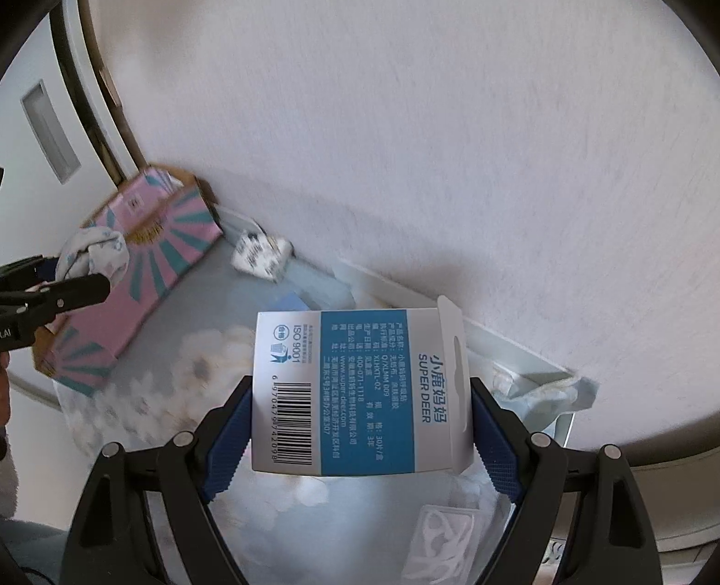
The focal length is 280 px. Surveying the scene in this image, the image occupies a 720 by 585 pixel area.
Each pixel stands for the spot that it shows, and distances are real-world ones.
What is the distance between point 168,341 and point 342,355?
0.894 ft

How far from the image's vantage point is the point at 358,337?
8.8 centimetres

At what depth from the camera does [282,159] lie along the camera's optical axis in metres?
0.208

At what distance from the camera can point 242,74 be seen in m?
0.151

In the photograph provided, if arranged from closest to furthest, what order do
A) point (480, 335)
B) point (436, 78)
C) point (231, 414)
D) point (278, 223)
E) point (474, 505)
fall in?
point (231, 414), point (436, 78), point (474, 505), point (480, 335), point (278, 223)

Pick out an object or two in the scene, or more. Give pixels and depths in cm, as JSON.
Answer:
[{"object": "blue box", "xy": [360, 392], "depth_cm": 8.0}]

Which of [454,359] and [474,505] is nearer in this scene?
[454,359]

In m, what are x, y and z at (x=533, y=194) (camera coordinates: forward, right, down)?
(0.120, 0.089, -0.051)

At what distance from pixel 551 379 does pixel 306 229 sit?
0.270 meters

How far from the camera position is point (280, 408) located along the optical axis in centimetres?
8.0

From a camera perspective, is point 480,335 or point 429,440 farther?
point 480,335

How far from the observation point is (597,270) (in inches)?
4.73

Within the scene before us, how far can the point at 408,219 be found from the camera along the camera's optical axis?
0.612ft

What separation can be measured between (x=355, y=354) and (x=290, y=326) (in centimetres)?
2.3

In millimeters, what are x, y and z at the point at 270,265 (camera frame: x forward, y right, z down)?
(288, -94, -29)

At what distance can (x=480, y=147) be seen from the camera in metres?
0.119

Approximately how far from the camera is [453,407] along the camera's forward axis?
79 mm
